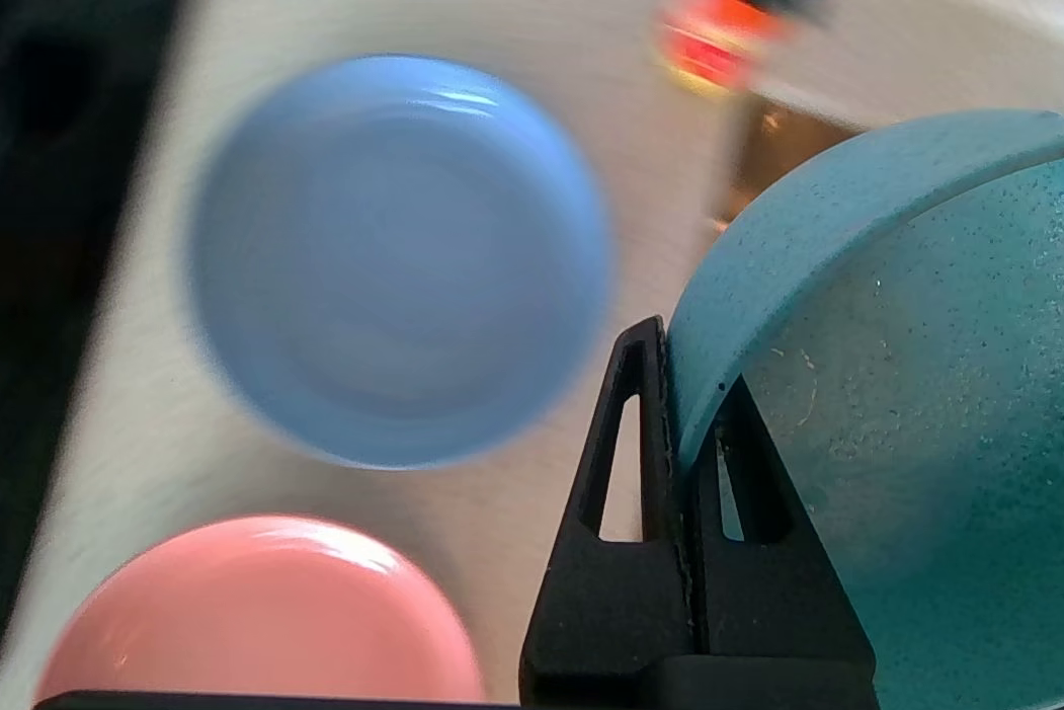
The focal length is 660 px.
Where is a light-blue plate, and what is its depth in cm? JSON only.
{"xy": [396, 259], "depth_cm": 34.4}
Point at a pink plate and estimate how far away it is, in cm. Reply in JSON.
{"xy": [255, 613], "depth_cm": 32.7}
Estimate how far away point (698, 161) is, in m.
0.372
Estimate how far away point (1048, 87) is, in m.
0.413
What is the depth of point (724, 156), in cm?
37.4
